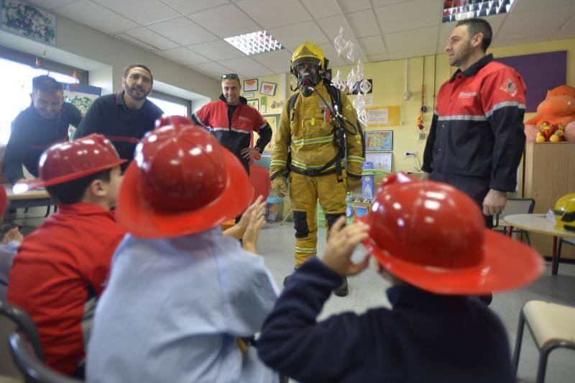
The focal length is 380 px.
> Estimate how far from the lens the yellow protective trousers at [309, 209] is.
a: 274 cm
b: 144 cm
a
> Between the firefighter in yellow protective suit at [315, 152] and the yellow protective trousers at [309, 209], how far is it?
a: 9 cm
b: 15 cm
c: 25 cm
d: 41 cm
d
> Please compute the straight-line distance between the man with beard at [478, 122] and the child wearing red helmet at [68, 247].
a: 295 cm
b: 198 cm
b
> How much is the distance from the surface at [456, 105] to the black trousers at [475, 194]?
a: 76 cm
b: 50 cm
b
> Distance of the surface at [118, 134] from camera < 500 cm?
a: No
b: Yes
b
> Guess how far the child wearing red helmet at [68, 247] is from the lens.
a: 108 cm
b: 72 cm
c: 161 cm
a
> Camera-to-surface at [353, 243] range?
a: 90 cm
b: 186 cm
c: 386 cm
a
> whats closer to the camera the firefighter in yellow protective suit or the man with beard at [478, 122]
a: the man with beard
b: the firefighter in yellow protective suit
a
